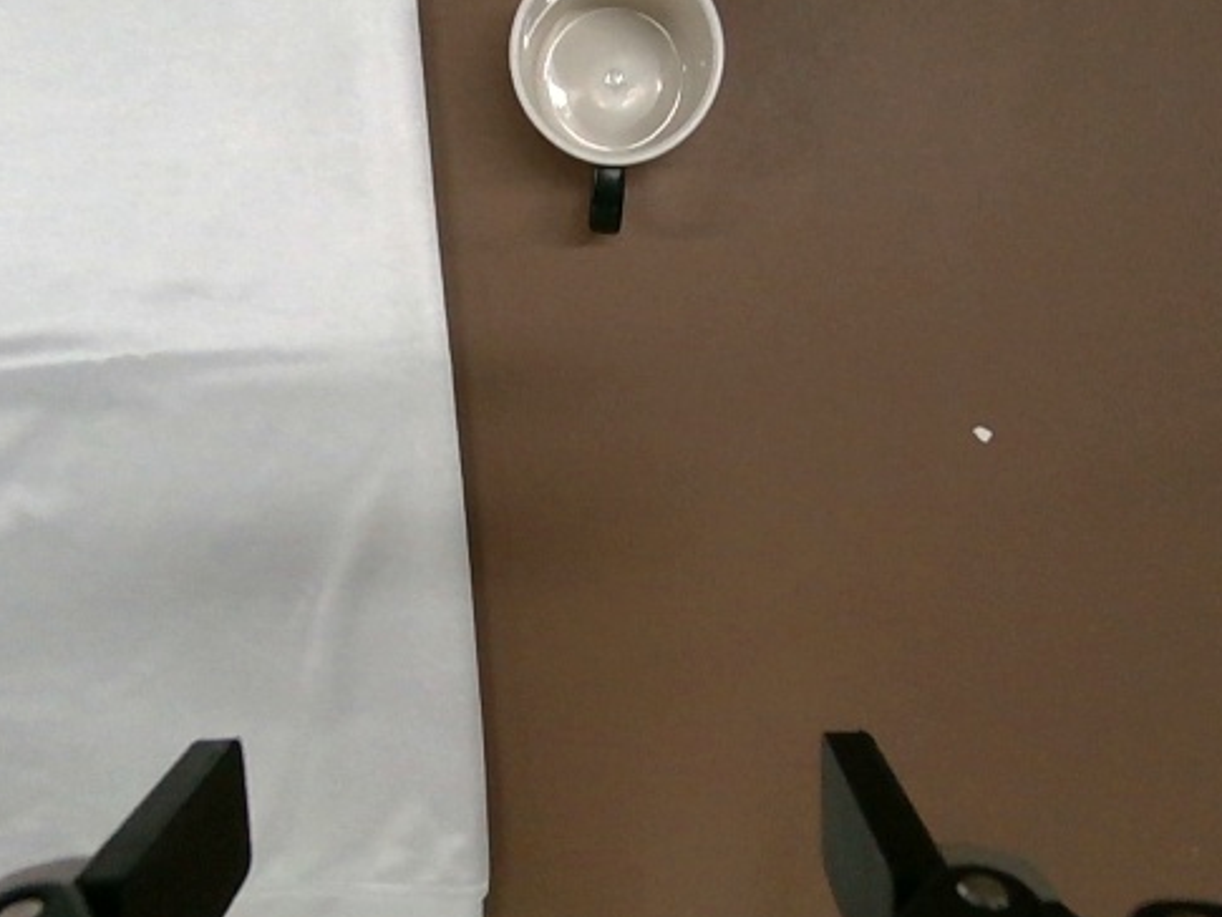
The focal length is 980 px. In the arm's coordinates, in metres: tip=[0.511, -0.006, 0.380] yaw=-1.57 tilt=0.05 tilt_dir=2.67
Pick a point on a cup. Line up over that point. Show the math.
Cup: at (621, 31)
Where the gripper would land: (591, 390)
Gap right in the picture: about 0.018 m
Gap up in the picture: about 0.190 m
Picture right, in the arm's axes = (cos(yaw), sin(yaw)) = (cos(-1.57), sin(-1.57)) = (0.001, -1.000)
Picture up, in the arm's axes = (-sin(yaw), cos(yaw)) = (1.000, 0.001)
Move = gap right * picture right + gap up * picture up = 0.018 * (0.001, -1.000) + 0.190 * (1.000, 0.001) = (0.190, -0.018) m
New position = tip + move = (0.511, -0.006) + (0.190, -0.018) = (0.701, -0.024) m
Length of the move = sqrt(0.190^2 + (-0.018)^2) = 0.191 m
Lined up before moving (within 0.02 m)? 0.191 >= 0.02, so no
